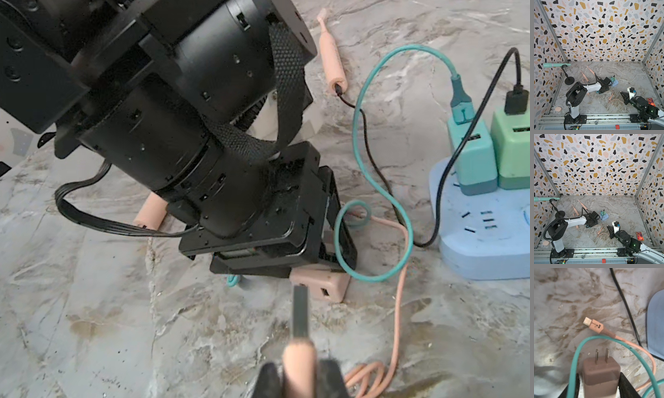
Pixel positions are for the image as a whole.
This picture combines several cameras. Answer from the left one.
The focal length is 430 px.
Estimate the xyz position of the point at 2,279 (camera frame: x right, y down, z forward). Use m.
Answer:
(-0.275, 0.076, 0.492)

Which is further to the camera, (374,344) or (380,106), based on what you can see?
(380,106)

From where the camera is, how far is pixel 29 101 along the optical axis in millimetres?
182

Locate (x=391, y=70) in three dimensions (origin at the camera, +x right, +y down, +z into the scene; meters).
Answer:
(0.159, -0.150, 0.507)

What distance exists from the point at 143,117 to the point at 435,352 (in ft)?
0.74

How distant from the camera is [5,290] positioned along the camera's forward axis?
0.48 metres

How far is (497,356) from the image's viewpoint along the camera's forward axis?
0.878 ft

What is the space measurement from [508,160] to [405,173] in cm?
11.4

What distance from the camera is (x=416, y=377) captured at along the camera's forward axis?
0.28m

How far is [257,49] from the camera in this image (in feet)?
0.60

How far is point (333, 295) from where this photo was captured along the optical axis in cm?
32.7

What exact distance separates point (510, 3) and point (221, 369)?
540 mm

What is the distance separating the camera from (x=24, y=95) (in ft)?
0.59

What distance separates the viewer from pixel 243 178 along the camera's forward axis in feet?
0.82

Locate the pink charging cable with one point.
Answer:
(299, 379)

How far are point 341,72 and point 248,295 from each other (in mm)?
281

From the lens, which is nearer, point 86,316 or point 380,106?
point 86,316

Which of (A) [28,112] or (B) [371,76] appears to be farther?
(B) [371,76]
